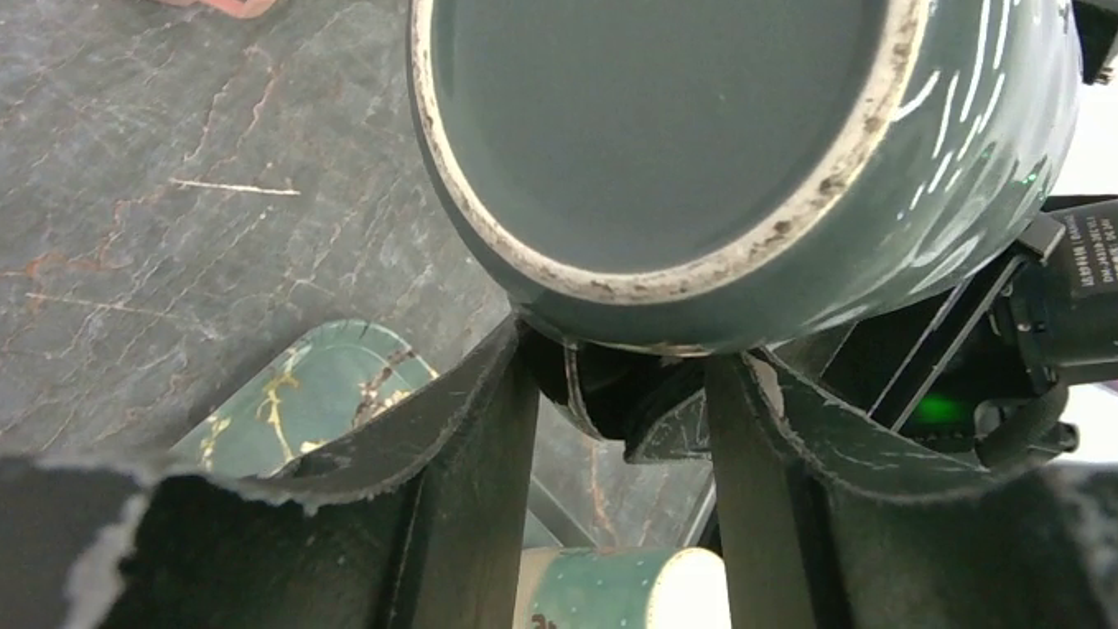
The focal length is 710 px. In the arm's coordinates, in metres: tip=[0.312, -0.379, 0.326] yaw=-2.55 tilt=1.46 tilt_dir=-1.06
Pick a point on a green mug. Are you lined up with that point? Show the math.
Green mug: at (748, 43)
Spot straight below the gripper: (226, 524)
Offset right in the picture ~ -0.034 m (as if seen from straight overhead; perspective puts the point's pixel right of the landing spot)
Offset up in the picture ~ 0.006 m
Picture right, in the arm's axes = (cos(yaw), sin(yaw)) = (cos(-2.55), sin(-2.55)) = (-0.830, -0.558)
Picture up, in the arm's axes = (-sin(yaw), cos(yaw)) = (0.558, -0.830)
Move = offset right * picture right + offset up * picture up = -0.034 * (-0.830, -0.558) + 0.006 * (0.558, -0.830) = (0.032, 0.014) m
Goal = tip + move = (0.312, -0.379) + (0.032, 0.014) = (0.344, -0.365) m
Distance to move = sqrt(0.032**2 + 0.014**2) = 0.035 m
Lined up (within 0.02 m)? 0.035 >= 0.02, so no
